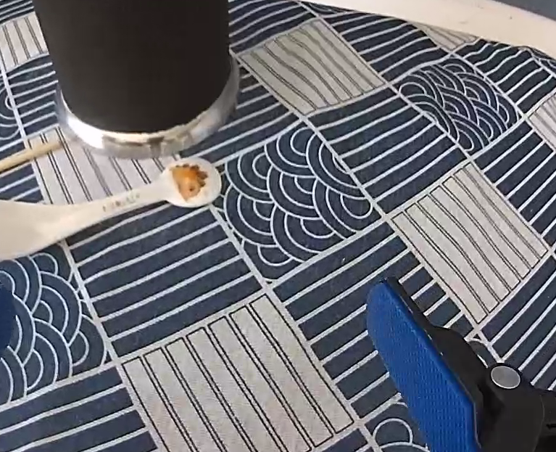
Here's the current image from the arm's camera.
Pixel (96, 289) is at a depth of 19.3 centimetres.
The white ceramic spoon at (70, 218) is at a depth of 20.6 centimetres.
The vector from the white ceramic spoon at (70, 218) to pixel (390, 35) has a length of 25.7 centimetres.
